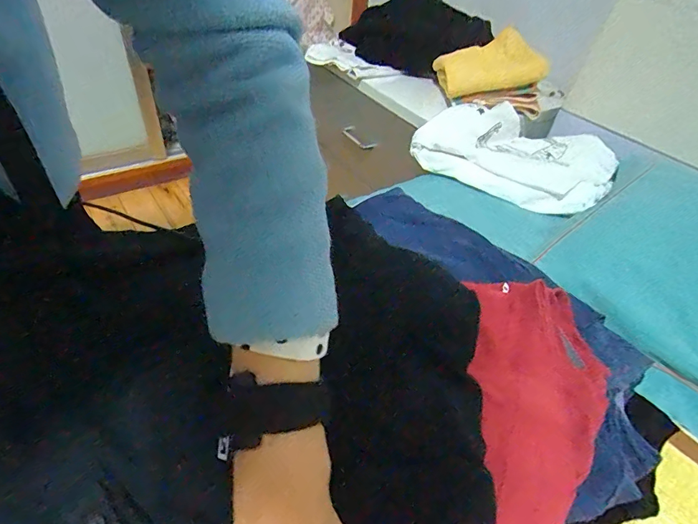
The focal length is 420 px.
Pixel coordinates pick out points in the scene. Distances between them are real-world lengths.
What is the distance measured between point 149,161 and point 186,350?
1.039 meters

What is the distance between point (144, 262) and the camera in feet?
1.583

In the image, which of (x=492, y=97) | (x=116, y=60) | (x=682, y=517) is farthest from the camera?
(x=116, y=60)

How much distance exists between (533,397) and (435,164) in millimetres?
479

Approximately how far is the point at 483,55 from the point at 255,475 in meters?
0.959

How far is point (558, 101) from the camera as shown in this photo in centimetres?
94.0

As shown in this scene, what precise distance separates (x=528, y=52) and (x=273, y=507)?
0.932 meters

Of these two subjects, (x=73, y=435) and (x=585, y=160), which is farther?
(x=585, y=160)

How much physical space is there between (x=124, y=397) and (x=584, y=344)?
17.72 inches

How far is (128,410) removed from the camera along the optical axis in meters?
0.437

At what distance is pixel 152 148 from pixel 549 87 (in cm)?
113.8

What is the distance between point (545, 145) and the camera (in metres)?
0.793

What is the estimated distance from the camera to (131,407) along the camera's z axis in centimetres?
44.0

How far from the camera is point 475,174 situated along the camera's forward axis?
0.674 metres

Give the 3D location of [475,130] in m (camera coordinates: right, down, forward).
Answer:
(0.237, -0.246, 0.778)

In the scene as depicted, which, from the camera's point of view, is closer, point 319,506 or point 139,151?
point 319,506

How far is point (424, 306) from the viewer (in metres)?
0.330

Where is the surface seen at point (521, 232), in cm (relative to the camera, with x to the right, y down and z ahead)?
(26.1, -4.5, 63.0)

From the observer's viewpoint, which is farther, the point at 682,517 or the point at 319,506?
the point at 682,517

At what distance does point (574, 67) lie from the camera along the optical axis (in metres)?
0.871

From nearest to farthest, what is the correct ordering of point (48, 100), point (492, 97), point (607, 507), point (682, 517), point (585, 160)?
point (607, 507)
point (682, 517)
point (48, 100)
point (585, 160)
point (492, 97)

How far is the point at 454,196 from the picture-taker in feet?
2.268

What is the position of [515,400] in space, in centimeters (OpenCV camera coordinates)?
(11.8, 9.8, 29.4)
